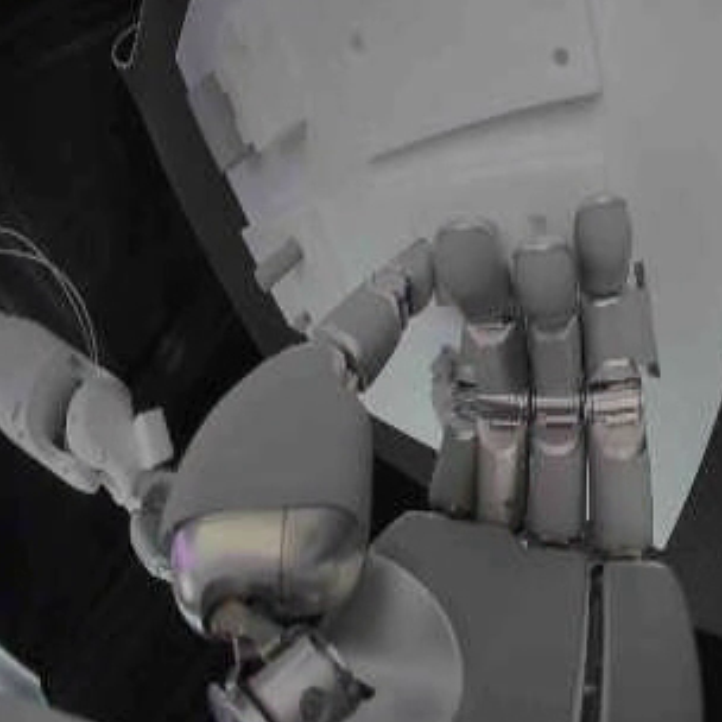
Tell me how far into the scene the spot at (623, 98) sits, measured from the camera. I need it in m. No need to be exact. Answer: 0.06
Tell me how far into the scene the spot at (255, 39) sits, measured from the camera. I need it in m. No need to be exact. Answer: 0.15
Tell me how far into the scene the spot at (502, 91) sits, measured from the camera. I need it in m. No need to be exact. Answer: 0.08
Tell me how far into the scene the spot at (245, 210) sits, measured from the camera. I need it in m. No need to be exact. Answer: 0.31
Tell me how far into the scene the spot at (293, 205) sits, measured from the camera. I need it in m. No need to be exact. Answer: 0.23
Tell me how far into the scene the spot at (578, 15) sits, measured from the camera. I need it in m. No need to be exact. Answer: 0.05
